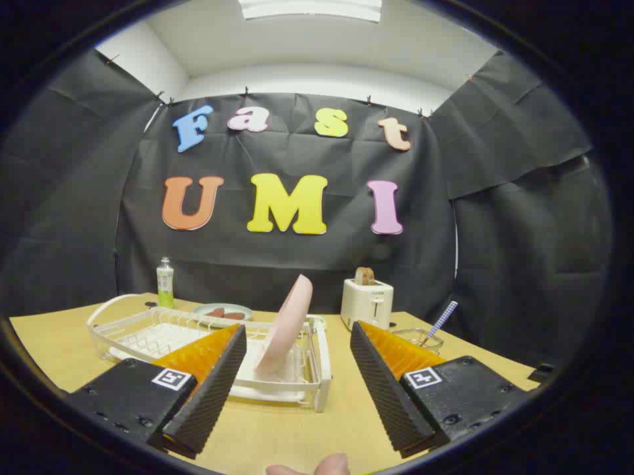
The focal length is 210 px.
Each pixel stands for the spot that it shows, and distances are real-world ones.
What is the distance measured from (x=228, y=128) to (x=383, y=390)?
49.58 inches

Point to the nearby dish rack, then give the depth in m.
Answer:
(188,333), 0.395 m

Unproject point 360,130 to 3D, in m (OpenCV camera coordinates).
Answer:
(0.264, -0.712, 1.077)

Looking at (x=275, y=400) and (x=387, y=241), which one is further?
(x=387, y=241)

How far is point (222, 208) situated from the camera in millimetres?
885

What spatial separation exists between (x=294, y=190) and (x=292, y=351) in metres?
0.769

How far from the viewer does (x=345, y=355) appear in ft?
1.321

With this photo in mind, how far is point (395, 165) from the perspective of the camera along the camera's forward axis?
1.048 meters

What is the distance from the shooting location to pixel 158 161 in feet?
2.720

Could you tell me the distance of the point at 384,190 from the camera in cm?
101.6

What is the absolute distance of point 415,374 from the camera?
6.4 centimetres

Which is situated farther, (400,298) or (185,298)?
(400,298)

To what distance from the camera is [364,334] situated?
12.1 cm

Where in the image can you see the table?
(280, 429)

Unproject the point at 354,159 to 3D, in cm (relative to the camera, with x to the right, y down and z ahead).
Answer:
(20.2, -47.0, 103.8)

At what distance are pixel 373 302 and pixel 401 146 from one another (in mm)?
1028

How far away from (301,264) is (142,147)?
1194mm

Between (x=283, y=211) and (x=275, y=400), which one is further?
(x=283, y=211)

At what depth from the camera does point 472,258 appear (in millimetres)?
842
